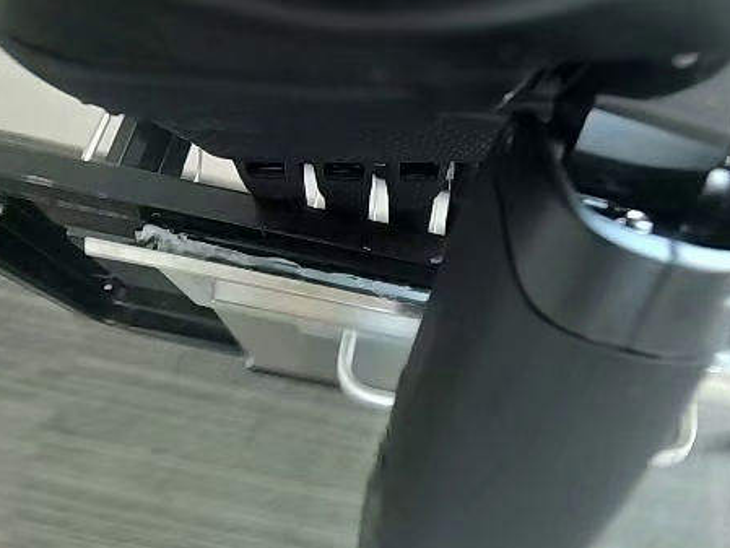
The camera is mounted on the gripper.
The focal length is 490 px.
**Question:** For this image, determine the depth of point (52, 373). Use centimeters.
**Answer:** 70.5

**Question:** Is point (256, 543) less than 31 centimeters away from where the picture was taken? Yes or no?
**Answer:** no

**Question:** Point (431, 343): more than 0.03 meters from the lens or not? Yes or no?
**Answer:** yes

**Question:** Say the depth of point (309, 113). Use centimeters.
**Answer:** 6.1

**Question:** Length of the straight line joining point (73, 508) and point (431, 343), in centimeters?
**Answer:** 76.8

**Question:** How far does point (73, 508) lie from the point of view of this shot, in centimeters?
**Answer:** 66.4

